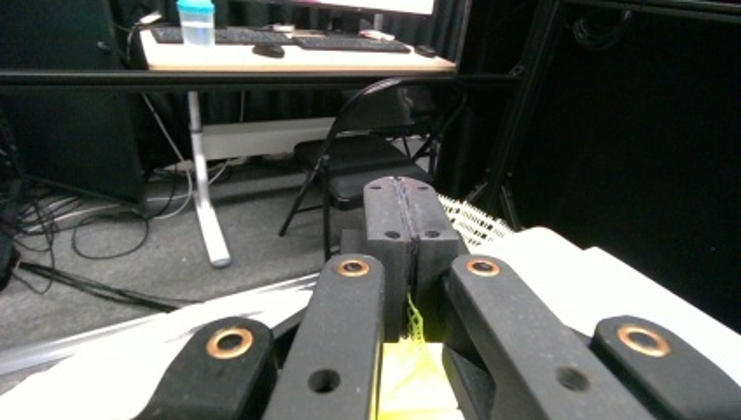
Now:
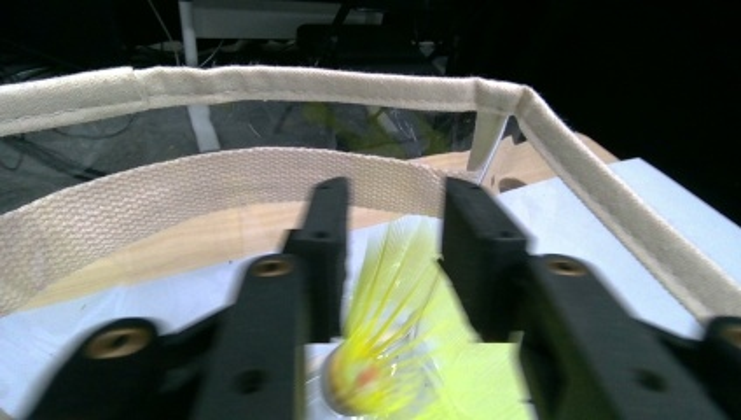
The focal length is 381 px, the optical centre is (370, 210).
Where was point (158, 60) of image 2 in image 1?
[171, 179]
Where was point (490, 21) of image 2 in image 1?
[463, 123]
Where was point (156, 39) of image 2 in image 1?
[170, 162]
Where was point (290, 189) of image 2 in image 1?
hidden
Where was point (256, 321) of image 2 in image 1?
on the gripper
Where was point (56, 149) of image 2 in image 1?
[79, 273]
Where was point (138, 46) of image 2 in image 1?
[155, 169]
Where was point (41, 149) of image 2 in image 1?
[65, 276]
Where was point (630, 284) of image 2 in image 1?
hidden
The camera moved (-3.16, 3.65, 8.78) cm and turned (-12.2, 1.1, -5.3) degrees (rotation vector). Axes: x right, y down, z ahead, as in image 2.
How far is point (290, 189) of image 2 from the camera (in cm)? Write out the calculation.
Same point in image 1: hidden, so can't triangulate
Estimated depth ≈ 15.3 cm
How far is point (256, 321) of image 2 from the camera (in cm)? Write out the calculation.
Same point in image 1: it moves with the camera, so can't triangulate
Estimated depth ≈ 6.2 cm
